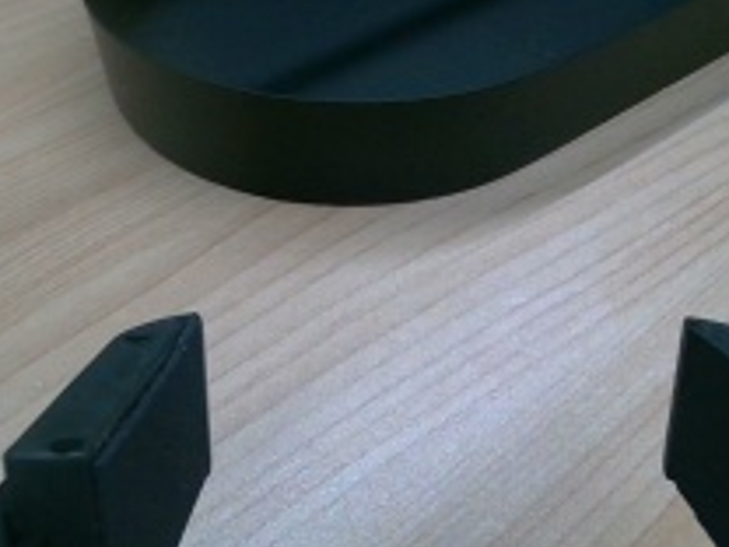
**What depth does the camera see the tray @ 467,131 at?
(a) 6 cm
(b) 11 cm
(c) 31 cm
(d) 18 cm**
d

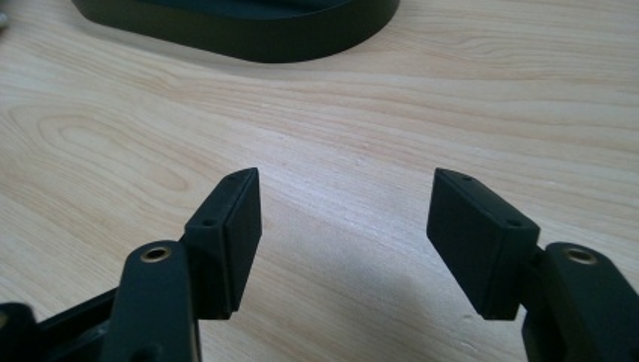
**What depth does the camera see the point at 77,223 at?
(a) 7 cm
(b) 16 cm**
b

